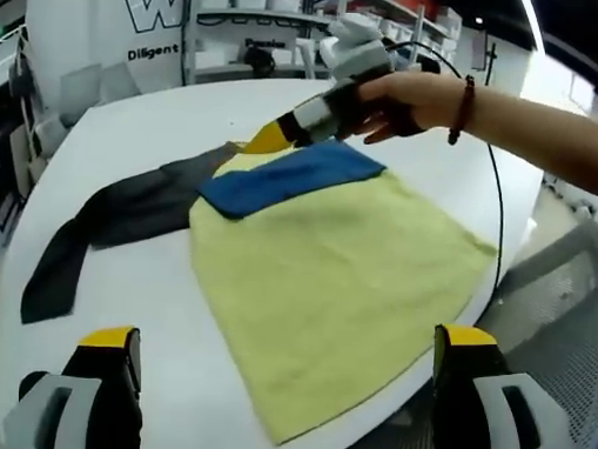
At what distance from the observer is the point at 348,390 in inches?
6.34

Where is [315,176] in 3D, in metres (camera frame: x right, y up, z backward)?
(0.025, 0.072, -0.376)

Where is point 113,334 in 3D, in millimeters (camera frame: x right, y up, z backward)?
(-79, -48, -77)

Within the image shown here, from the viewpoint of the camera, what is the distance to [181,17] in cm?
161.1

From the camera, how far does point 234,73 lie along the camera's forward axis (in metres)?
1.985

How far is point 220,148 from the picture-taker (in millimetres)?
422

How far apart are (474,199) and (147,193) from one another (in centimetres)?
57.3

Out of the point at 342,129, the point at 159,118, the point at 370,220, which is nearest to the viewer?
the point at 342,129

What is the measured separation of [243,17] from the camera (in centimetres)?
195.5

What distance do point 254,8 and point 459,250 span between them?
2294 mm

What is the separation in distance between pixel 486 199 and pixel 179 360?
59.1 cm

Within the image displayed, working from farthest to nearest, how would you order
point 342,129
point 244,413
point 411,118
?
point 342,129
point 411,118
point 244,413

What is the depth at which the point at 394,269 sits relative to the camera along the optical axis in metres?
0.259

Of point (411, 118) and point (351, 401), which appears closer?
point (351, 401)

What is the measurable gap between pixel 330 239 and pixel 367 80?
17.9cm

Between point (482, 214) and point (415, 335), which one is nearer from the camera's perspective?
point (415, 335)

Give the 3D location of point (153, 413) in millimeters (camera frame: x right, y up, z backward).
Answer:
(-107, -143, -122)

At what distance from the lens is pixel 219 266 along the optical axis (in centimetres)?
23.8

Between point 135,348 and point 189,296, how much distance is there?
12.9cm

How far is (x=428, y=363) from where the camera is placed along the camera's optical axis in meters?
0.179

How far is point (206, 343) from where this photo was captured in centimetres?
17.7

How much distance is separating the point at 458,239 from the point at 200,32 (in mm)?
2769

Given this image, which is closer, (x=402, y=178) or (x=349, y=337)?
(x=349, y=337)
